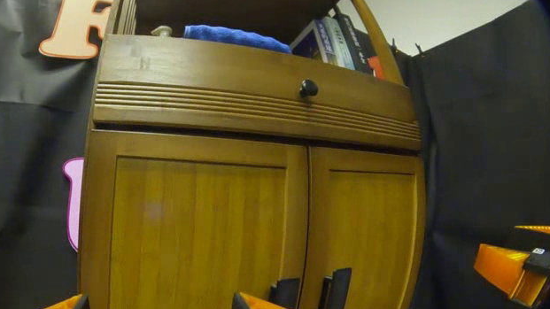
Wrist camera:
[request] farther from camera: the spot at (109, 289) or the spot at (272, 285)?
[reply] The spot at (272, 285).
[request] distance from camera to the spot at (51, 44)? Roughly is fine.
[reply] About 524 millimeters.
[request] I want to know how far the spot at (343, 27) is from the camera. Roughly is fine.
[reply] About 640 millimeters.
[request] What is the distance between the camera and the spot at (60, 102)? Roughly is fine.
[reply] About 518 millimeters.
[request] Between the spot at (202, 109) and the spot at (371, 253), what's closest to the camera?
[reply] The spot at (202, 109).
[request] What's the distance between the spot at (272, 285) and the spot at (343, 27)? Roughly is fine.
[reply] About 645 millimeters.
